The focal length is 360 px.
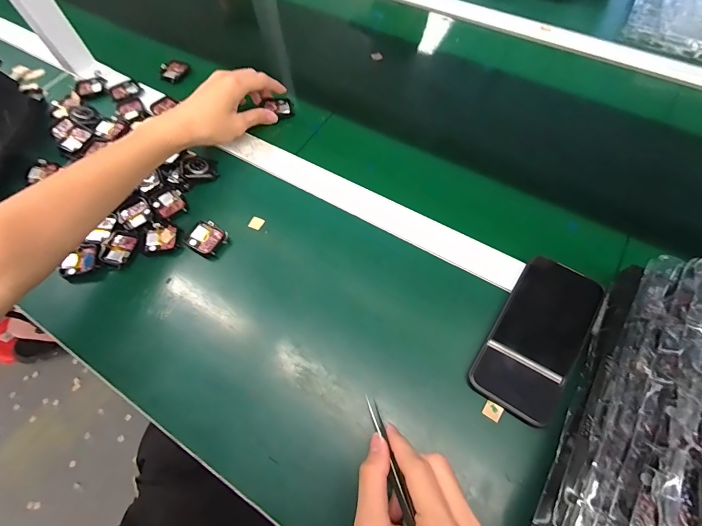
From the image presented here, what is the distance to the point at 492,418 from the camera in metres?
0.33

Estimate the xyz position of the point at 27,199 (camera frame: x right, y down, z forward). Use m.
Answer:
(-0.303, -0.060, 0.341)

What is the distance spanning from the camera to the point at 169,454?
1.605ft

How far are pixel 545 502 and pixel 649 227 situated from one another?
1.194 feet

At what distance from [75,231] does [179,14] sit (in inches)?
55.45

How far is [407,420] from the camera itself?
0.34 metres

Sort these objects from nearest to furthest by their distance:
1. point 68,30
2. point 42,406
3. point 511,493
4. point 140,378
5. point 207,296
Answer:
point 511,493, point 140,378, point 207,296, point 68,30, point 42,406

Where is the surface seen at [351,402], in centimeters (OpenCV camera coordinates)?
(0.0, 13.3, 34.7)

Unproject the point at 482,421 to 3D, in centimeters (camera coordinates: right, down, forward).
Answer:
(12.0, 14.5, 33.5)

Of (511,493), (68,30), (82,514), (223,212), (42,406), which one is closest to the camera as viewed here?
(511,493)

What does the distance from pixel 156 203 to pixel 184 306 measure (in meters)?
0.15

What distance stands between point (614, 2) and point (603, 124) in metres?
0.37

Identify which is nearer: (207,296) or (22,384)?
(207,296)

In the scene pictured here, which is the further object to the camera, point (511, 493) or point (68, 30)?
point (68, 30)

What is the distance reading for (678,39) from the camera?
1.770ft

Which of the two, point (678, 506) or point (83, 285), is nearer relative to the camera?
point (678, 506)

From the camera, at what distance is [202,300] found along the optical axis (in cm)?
40.5

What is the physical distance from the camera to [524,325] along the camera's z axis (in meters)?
0.36

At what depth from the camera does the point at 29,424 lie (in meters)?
1.05

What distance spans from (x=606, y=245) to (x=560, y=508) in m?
0.31

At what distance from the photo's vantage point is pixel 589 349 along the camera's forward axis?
0.34 meters

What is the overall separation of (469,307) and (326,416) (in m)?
0.18

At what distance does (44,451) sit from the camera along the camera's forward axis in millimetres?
1014
